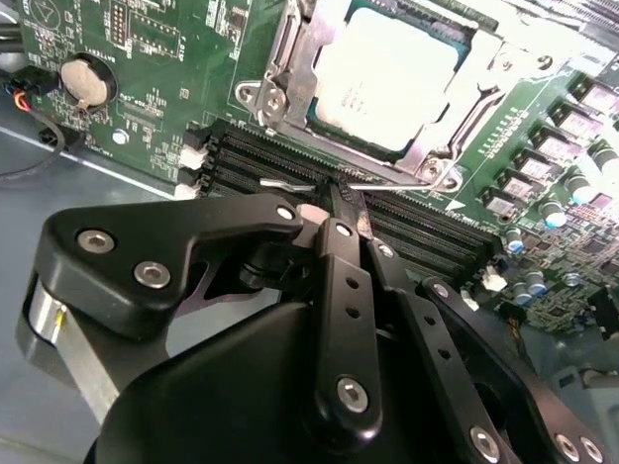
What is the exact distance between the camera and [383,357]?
0.285 ft

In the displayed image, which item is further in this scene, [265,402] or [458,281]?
[458,281]

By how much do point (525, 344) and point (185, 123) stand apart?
0.206m

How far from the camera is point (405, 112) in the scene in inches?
5.77

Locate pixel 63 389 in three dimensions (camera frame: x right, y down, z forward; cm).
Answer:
(-8.0, 5.1, 12.6)

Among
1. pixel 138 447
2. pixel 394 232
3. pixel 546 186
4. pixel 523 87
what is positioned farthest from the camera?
pixel 394 232

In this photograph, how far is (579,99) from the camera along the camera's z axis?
0.134 metres

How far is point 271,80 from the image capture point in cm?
15.0

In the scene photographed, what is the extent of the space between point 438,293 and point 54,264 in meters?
0.098

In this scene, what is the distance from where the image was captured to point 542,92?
14.0cm

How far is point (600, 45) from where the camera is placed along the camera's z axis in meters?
0.127

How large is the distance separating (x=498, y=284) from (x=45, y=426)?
184mm

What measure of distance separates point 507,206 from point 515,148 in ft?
0.081

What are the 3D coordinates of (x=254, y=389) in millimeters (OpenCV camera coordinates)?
(-9, 26, 65)

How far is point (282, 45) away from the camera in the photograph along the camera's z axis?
5.49 inches

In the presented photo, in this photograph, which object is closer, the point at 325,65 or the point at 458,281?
the point at 325,65

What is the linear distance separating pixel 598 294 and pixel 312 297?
0.579ft

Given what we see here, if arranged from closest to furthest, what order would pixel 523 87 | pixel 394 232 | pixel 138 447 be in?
pixel 138 447, pixel 523 87, pixel 394 232

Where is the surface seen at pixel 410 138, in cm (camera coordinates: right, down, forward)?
(4.0, -3.7, 15.4)

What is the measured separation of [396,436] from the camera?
0.225 ft

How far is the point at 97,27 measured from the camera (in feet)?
0.505

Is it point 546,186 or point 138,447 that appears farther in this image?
point 546,186

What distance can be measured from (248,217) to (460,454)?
6.9 cm
